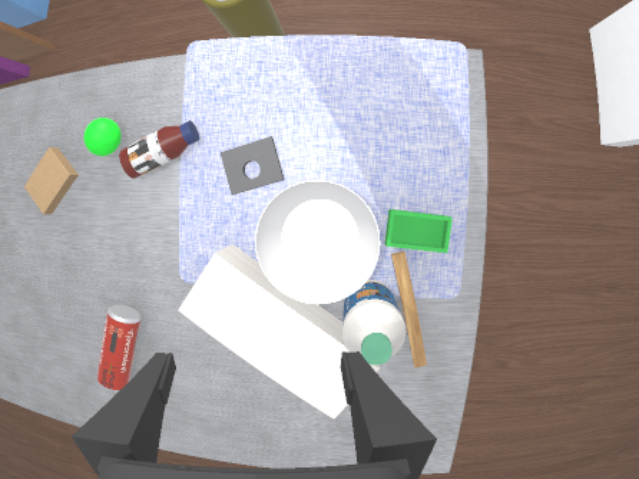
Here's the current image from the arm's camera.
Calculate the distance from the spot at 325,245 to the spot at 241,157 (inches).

6.3 inches

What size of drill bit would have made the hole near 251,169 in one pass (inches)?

0.9 inches

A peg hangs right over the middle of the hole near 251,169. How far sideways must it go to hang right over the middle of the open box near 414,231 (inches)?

9.0 inches

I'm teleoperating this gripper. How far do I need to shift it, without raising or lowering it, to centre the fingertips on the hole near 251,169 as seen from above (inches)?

5.1 inches

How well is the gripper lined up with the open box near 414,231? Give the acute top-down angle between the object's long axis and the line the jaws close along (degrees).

7 degrees

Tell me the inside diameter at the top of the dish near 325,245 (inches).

5.7 inches

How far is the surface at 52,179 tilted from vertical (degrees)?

90 degrees

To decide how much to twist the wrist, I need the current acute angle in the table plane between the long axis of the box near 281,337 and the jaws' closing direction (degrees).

36 degrees

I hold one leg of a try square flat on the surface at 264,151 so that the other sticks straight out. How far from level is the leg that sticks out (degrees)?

90 degrees

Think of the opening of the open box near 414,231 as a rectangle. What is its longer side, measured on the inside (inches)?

2.7 inches

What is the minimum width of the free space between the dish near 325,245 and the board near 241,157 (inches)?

1.2 inches

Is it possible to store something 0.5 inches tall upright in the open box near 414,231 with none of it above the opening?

yep

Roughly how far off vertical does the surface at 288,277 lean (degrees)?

27 degrees

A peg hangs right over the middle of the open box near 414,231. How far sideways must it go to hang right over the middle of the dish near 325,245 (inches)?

5.0 inches

